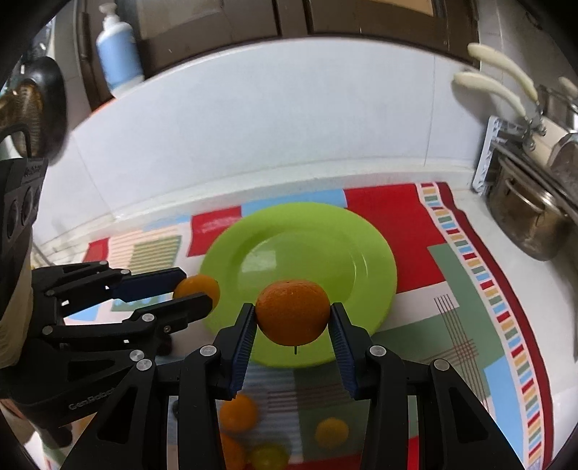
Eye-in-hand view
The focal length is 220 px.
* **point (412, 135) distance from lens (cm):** 27.8
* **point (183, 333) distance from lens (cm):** 21.1
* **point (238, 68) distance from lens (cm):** 20.1
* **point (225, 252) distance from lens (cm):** 26.6
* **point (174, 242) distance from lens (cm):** 31.5
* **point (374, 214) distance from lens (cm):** 29.6
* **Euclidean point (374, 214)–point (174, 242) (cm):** 30.3
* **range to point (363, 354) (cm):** 7.4
